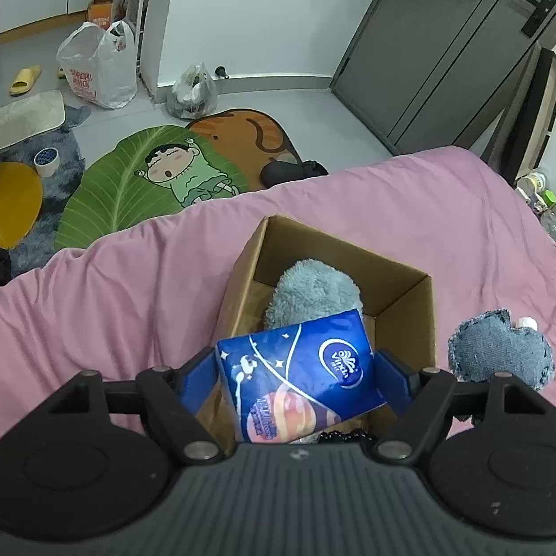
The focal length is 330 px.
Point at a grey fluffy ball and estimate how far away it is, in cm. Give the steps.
Location: (310, 290)
Opposite edges: (272, 297), (353, 282)
Apparent span = sqrt((353 - 272)^2 + (297 - 282)^2) = 82 px
Actual span ≈ 6.3 cm
Depth = focal length * actual span / apparent span = 330 * 6.3 / 82 = 25.4 cm
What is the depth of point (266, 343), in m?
0.130
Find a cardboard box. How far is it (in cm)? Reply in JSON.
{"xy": [396, 294], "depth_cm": 29.6}
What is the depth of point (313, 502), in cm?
4.6
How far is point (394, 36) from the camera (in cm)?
112.0
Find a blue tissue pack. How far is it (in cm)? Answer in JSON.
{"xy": [293, 380], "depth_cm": 12.4}
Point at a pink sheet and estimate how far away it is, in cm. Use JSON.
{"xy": [135, 302], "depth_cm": 26.4}
